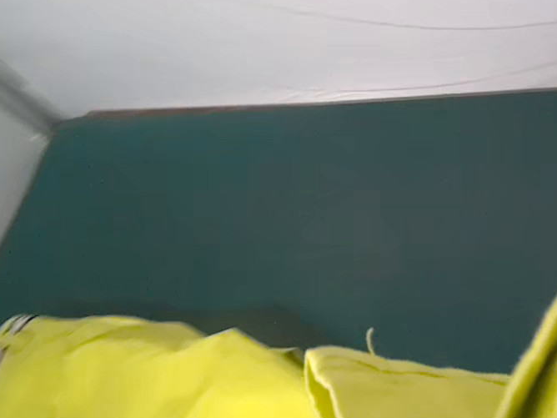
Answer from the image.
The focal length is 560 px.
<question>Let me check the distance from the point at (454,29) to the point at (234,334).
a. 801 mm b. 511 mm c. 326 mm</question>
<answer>c</answer>
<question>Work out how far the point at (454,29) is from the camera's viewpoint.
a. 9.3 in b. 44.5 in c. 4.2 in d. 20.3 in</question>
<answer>d</answer>
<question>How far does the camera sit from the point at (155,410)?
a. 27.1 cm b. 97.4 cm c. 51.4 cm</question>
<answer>c</answer>
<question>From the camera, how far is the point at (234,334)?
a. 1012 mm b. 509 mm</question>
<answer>b</answer>
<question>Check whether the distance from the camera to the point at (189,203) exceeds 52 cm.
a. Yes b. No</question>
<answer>a</answer>
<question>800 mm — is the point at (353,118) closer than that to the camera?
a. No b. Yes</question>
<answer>b</answer>
